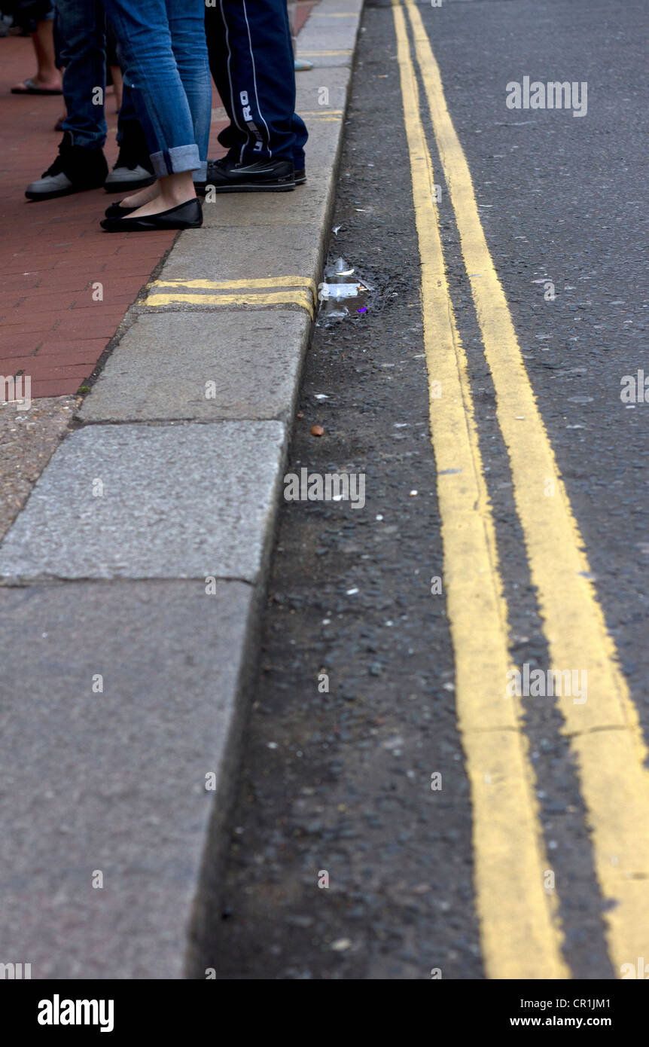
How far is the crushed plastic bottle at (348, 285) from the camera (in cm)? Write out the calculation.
Edges: (340, 257), (340, 319)
True size ≈ 25.6 cm
Size in the image = 319 − 257 = 62 px
Focal length ≈ 1060 px
Depth = focal length × true size / size in the image = 1060 × 25.6 / 62 = 437.7 cm
